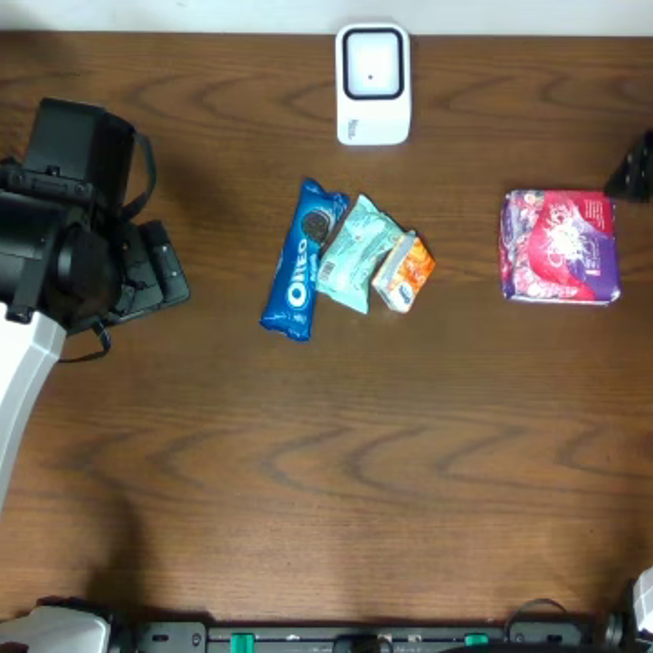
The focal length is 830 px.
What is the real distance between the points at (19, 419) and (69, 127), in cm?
17.1
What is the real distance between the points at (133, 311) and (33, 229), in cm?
18.5
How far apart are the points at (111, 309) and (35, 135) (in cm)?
13.3
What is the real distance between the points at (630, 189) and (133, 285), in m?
0.484
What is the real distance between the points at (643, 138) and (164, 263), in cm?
47.7
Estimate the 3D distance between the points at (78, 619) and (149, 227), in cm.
32.5
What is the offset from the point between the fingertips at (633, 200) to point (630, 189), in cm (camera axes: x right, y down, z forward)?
-3.5, 0.2, -8.3
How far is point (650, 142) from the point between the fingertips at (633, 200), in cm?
9.5
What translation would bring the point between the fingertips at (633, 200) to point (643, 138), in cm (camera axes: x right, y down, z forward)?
-2.4, -4.6, -8.5
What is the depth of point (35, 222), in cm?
42.3
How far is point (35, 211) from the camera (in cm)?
43.0
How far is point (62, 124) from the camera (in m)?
0.481
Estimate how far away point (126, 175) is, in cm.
51.8
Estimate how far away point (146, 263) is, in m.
0.602
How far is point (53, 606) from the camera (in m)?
0.687
